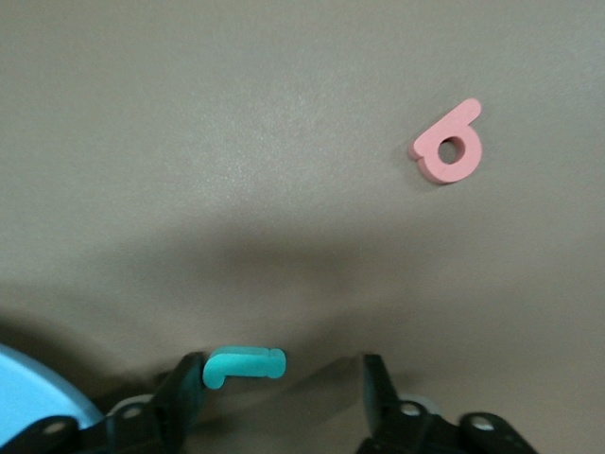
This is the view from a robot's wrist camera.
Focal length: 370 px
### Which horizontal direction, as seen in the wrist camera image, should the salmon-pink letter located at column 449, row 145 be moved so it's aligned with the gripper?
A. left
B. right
A. left

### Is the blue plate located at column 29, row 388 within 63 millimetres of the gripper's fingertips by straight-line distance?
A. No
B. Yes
A. No

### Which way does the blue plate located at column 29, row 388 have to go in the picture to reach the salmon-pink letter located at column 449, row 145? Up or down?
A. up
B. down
A. up

